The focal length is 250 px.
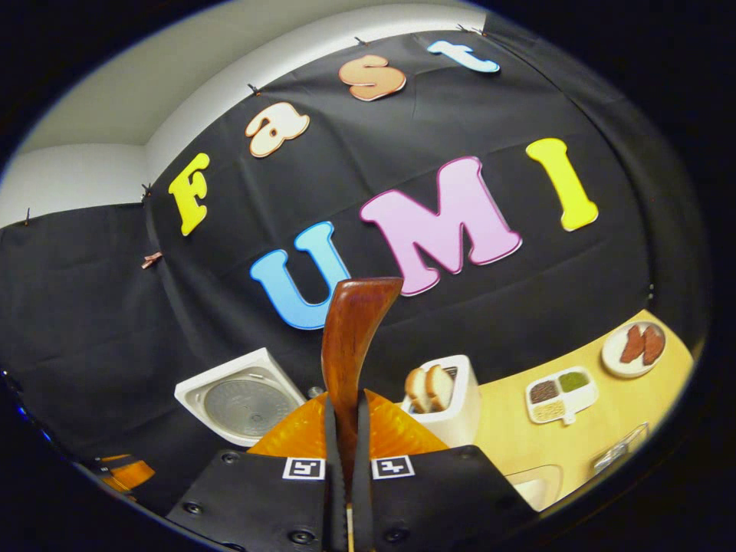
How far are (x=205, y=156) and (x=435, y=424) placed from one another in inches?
45.59

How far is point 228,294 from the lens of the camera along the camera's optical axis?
0.73 metres

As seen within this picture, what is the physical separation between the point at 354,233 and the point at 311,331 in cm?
36.7

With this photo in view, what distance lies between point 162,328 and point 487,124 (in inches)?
55.07

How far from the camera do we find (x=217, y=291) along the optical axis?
0.72 m

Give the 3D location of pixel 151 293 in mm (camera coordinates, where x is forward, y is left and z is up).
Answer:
(710, 876, -74)

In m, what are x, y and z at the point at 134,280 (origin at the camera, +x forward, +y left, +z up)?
(0.700, 1.000, -0.012)

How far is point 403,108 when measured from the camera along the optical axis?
0.55 metres

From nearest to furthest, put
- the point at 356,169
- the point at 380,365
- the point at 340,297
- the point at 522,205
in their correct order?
the point at 340,297
the point at 522,205
the point at 356,169
the point at 380,365

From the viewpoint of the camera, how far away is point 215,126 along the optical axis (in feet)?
2.22

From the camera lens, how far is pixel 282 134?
25.27 inches

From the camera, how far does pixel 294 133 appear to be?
24.97 inches

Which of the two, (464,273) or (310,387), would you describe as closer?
(464,273)

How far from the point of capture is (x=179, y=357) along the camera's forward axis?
737 millimetres

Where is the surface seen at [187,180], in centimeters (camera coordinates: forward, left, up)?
(69.1, 68.3, 43.1)

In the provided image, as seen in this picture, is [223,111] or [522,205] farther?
[223,111]

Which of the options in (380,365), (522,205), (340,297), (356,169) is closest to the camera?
(340,297)

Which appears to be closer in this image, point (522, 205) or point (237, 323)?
point (522, 205)

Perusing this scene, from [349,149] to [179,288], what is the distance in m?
0.80

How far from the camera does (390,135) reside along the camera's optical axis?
1.888ft

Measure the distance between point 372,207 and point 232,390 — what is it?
1.953 ft

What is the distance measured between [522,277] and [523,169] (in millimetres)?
329

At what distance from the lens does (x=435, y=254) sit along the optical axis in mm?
620
